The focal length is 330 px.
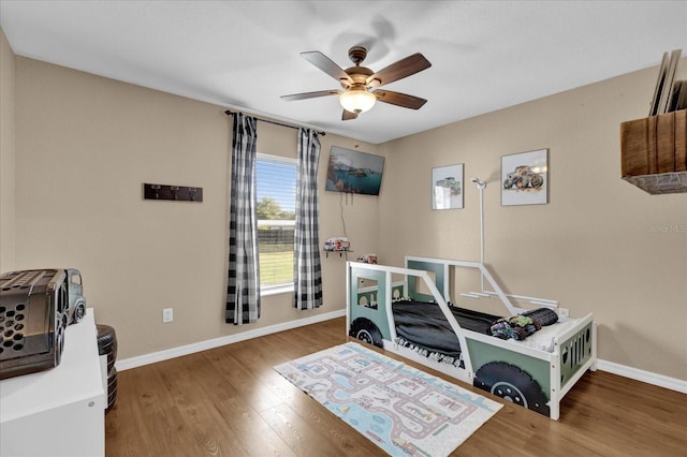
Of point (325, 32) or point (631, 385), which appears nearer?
point (325, 32)

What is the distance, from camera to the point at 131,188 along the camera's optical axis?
8.87 ft

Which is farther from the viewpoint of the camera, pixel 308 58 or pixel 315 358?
pixel 315 358

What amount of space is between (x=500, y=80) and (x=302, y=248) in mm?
2492

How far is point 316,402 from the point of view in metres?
2.17

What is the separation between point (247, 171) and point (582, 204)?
3.04 m

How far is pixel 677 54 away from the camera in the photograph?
36 cm

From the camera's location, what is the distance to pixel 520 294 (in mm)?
3135

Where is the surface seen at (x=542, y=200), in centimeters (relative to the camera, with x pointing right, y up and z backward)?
(182, 26, -297)

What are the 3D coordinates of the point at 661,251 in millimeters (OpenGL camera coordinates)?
(2342, -170, -2396)

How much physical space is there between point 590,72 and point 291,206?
2.97 meters

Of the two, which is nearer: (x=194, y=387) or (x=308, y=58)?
(x=308, y=58)

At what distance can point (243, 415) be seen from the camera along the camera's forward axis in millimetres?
2047

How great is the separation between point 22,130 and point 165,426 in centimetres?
224

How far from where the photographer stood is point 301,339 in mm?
3352

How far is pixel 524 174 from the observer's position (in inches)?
122

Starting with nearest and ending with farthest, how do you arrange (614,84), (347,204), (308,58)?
(308,58) < (614,84) < (347,204)

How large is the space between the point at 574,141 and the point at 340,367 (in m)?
2.76

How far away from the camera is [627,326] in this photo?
2.53 m

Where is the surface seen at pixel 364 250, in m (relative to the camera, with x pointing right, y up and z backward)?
(0.29, -0.30, -4.49)

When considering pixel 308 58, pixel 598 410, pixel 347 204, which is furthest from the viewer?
pixel 347 204

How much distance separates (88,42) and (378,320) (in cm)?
302

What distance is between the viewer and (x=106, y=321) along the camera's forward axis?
8.52 ft
